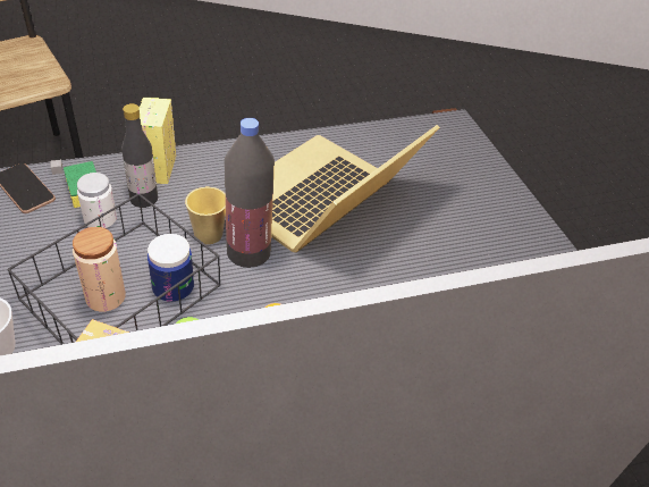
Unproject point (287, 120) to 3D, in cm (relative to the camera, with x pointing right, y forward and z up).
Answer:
(-16.5, 291.1, 55.1)

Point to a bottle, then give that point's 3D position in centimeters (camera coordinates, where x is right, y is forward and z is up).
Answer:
[249, 198], at (-13.2, 113.6, 8.0)

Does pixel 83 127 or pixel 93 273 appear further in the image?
pixel 83 127

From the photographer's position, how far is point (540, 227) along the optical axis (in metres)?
1.418

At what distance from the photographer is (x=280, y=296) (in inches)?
48.18

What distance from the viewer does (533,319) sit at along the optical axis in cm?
82.9

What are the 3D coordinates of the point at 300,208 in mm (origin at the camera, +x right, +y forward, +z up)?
(-52, 1379, 75)

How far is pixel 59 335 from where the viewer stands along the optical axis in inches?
42.75

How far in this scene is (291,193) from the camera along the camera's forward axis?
4.619 feet

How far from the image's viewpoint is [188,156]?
1.489 meters

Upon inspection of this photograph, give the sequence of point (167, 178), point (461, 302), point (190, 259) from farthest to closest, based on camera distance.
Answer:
1. point (167, 178)
2. point (190, 259)
3. point (461, 302)

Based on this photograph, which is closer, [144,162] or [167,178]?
[144,162]

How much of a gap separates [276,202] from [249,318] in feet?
2.395

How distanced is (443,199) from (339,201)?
15.56 inches

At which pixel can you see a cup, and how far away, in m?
(207, 204), 1.305 m

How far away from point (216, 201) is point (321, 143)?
35.7 cm

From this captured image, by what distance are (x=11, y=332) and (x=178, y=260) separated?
29.7 centimetres

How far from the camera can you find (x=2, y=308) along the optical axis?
1.068 meters

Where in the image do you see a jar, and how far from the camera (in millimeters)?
(170, 266), 1122 millimeters

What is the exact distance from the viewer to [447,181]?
1.501 metres
